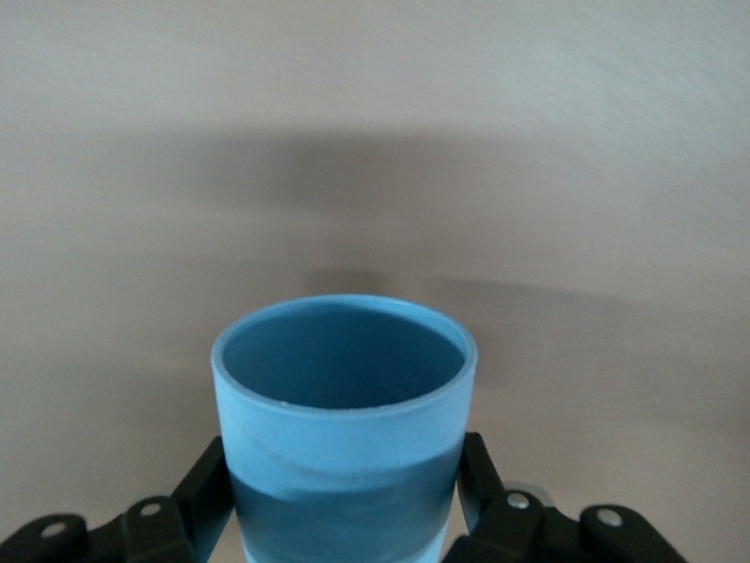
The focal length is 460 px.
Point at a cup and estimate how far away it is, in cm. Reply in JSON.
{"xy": [345, 389], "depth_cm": 17.2}
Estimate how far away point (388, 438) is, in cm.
10.8
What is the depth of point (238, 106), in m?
0.195
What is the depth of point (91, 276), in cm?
23.7
